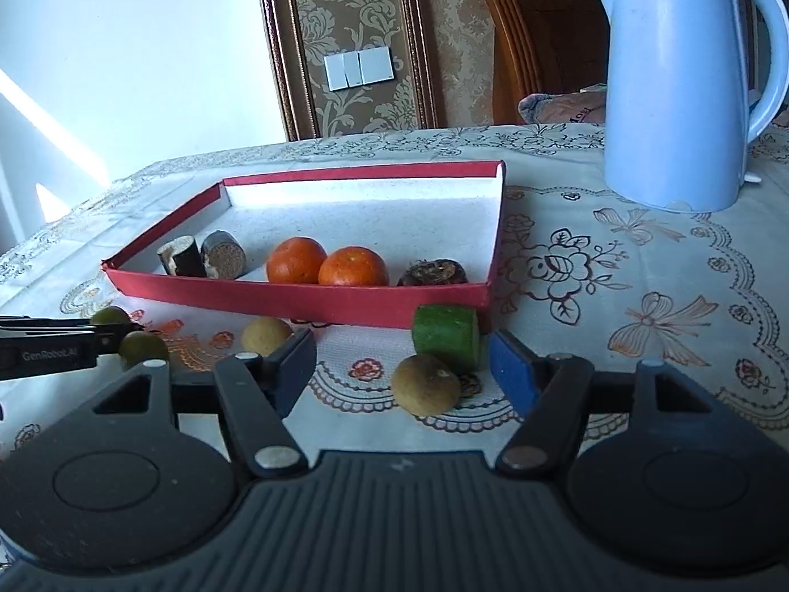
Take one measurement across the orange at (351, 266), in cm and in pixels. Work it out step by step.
Physical size ~ 4.0 cm
Edges: (321, 266), (385, 266)
Apparent size = 385 - 321 = 64 px
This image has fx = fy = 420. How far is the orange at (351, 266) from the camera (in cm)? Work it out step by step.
Depth = focal length * physical size / apparent size = 420 * 4.0 / 64 = 26.2 cm
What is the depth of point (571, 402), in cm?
7.1
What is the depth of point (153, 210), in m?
0.53
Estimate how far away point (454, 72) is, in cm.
119.6
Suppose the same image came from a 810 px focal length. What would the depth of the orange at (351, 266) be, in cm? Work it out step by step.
Depth = focal length * physical size / apparent size = 810 * 4.0 / 64 = 50.6 cm
